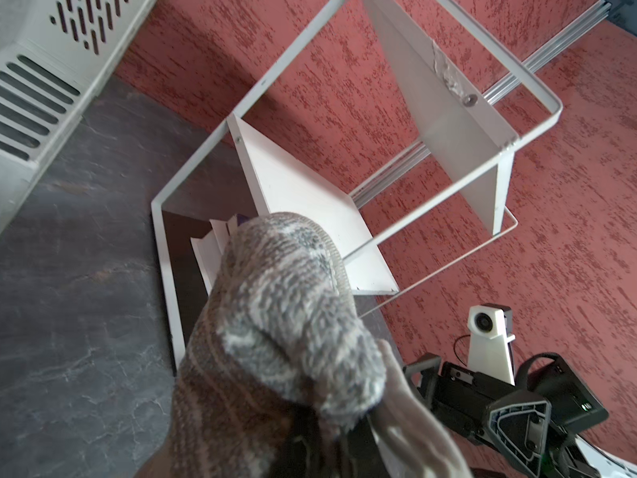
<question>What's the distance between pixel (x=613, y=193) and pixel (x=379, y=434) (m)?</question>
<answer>0.923 m.</answer>
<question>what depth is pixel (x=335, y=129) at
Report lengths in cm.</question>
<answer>73.8 cm.</answer>
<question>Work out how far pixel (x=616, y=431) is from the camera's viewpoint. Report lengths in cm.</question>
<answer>55.2 cm.</answer>
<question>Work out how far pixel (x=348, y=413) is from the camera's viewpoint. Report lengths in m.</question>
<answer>0.063 m.</answer>
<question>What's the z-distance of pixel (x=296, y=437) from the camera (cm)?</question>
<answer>6.6 cm.</answer>
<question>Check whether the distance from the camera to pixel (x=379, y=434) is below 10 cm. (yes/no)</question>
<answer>Yes.</answer>
